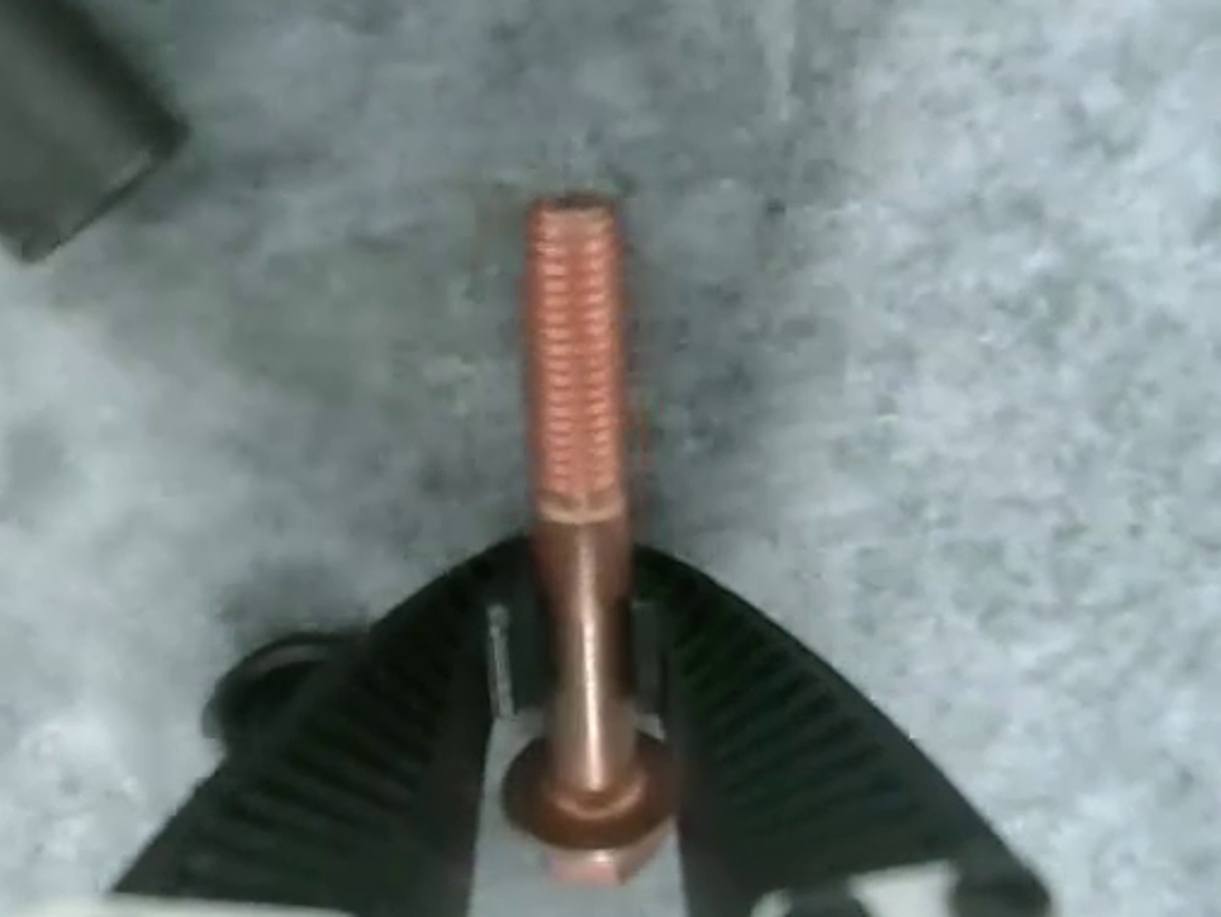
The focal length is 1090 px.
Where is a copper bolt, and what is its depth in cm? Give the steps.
Location: (587, 787)
Edge pixels: (588, 196), (588, 882)
Apparent size = 882 - 196 = 686 px
Actual size: about 7.2 cm
Distance from the camera = focal length * actual size / apparent size = 1090 * 7.2 / 686 = 11.4 cm
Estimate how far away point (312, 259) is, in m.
0.110
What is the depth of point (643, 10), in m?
0.100
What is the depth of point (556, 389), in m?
0.102
